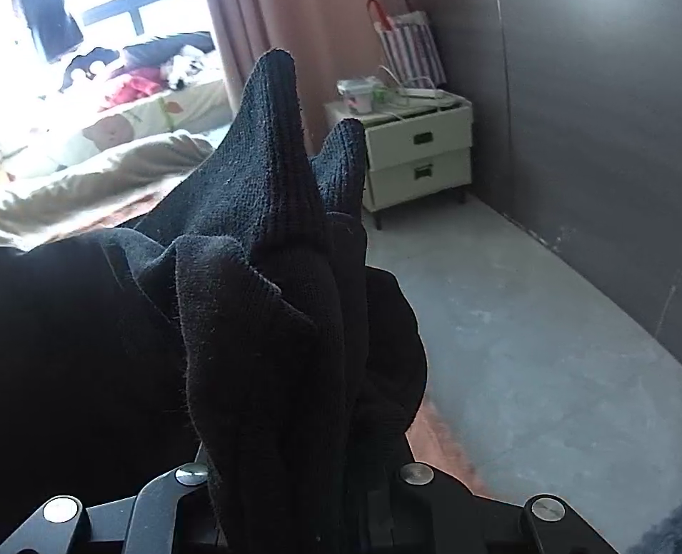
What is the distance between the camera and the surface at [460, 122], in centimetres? Roughly 174.9cm.
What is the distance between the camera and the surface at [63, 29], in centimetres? Roughly 159.2cm.
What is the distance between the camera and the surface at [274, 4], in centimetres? Roughly 157.6cm.
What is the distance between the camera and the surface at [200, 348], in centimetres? Roughly 6.8cm.
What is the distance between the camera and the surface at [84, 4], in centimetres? Roughly 173.9cm.
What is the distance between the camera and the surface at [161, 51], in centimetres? Roughly 178.2cm.
